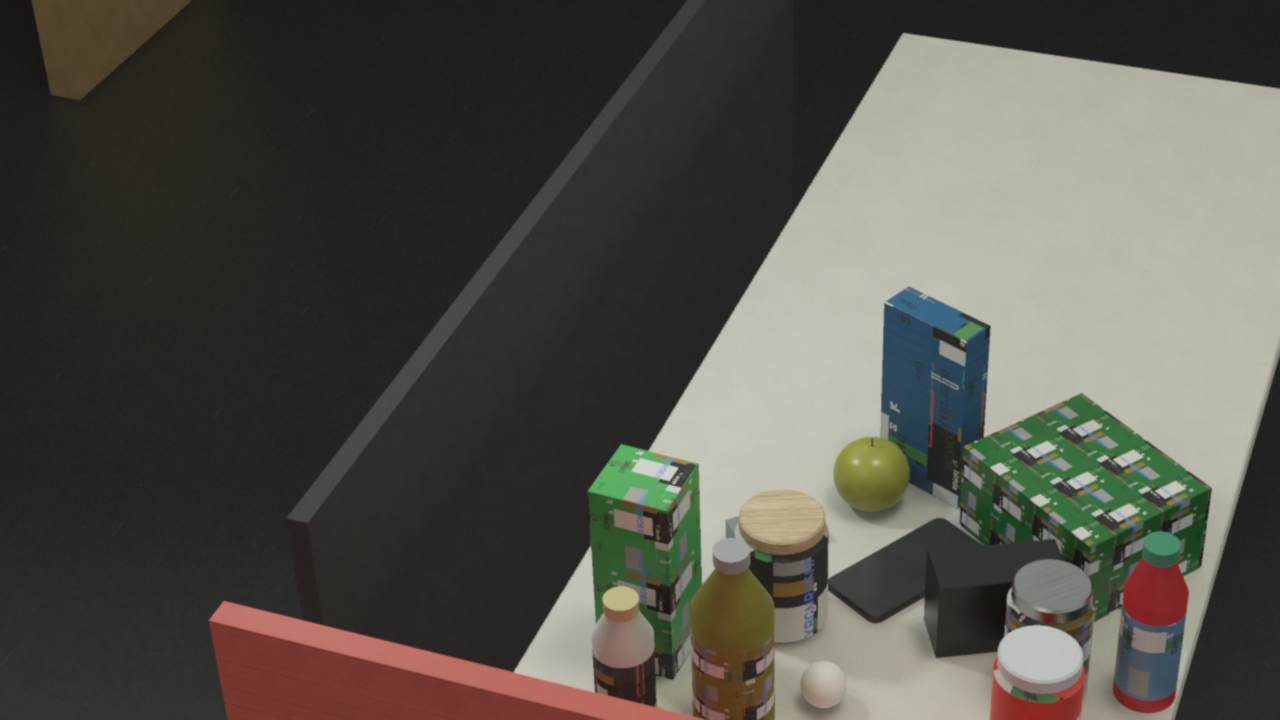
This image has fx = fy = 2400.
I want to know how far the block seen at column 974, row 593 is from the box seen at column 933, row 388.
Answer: about 0.23 meters
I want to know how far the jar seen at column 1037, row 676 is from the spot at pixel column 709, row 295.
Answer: about 1.15 meters
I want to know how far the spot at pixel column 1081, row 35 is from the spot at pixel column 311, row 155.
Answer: about 1.52 meters
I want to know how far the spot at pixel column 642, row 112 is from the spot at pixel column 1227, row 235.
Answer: about 0.66 meters
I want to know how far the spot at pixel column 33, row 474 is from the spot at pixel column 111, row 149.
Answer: about 0.97 meters
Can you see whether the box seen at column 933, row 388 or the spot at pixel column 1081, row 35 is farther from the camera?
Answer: the spot at pixel column 1081, row 35
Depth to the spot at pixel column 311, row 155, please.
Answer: about 4.43 meters
